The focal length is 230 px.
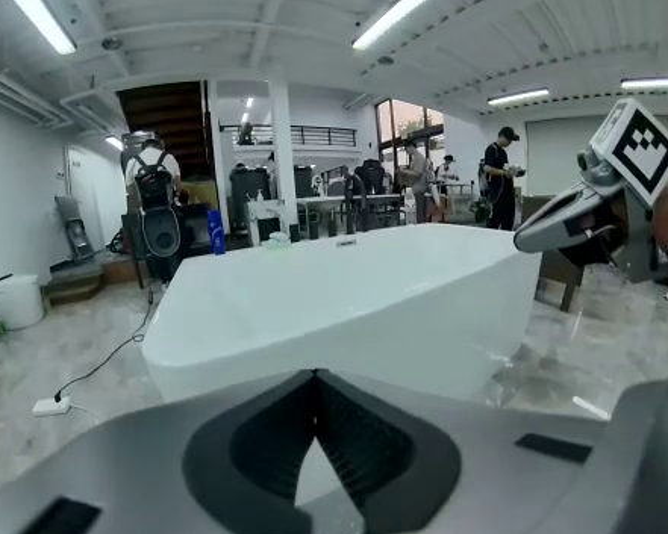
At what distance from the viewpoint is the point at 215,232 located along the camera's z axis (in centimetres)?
80.5

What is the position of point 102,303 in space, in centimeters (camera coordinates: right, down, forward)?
(-223.0, 37.4, 156.8)

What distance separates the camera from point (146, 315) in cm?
140.3

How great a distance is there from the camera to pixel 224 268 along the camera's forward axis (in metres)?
0.78

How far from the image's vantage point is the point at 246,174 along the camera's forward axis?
2794mm

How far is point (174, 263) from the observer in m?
1.91

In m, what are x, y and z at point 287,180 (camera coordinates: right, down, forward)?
(-0.623, -1.177, 2.929)

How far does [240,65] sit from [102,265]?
3053 millimetres

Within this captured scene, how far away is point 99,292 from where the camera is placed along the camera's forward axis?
181.7 cm

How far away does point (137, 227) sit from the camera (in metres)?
1.83

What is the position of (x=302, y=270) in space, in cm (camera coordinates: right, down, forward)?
(-11.9, 1.2, 85.5)

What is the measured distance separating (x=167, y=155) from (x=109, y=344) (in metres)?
1.66

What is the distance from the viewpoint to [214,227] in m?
0.80

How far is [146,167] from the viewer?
1439 millimetres
